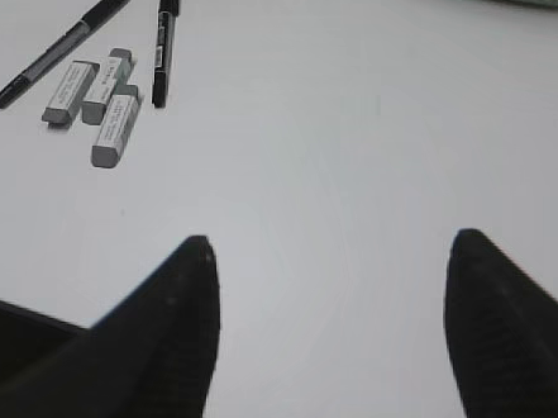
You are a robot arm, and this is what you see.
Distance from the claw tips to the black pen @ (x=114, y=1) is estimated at 17.2 inches.
